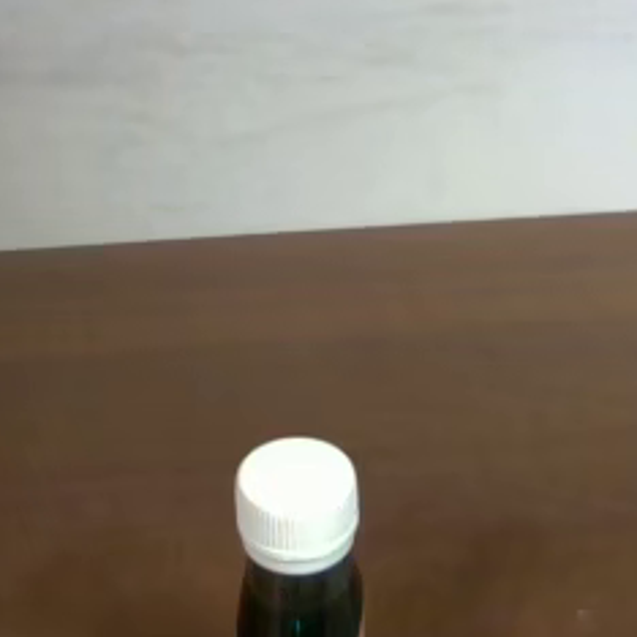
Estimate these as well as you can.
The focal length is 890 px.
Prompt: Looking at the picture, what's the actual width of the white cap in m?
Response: 0.03 metres

